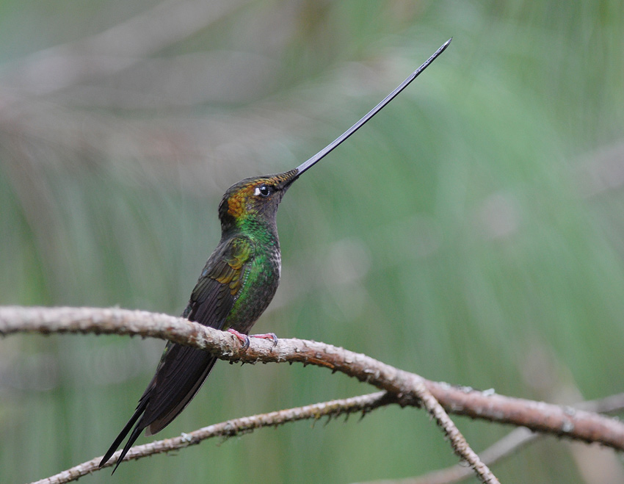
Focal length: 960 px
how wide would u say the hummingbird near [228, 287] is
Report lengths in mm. 39 mm
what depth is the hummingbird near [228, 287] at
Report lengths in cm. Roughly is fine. 38 cm
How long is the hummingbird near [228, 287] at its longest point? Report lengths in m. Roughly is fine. 0.22 m
